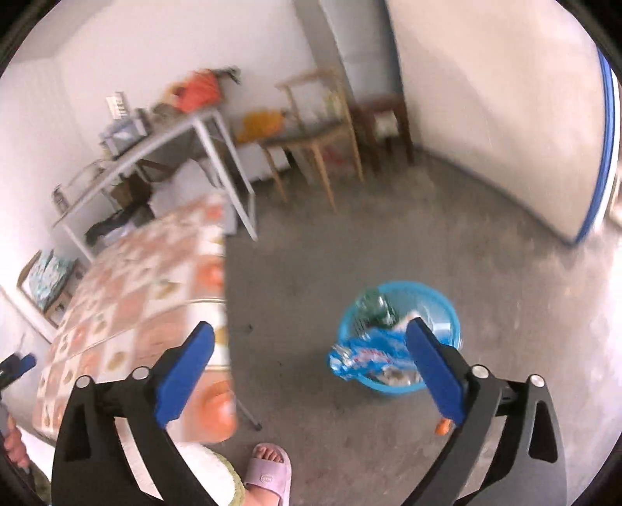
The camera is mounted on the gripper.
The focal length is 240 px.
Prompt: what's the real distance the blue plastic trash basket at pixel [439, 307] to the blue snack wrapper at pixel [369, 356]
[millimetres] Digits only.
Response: 174

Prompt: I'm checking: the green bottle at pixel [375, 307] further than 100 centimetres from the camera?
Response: Nope

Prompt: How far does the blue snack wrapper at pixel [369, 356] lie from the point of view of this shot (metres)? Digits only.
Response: 0.405

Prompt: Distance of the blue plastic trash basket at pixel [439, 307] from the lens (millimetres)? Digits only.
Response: 426

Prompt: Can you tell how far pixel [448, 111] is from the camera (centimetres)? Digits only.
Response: 101.8

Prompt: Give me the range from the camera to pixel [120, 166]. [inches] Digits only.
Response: 31.6

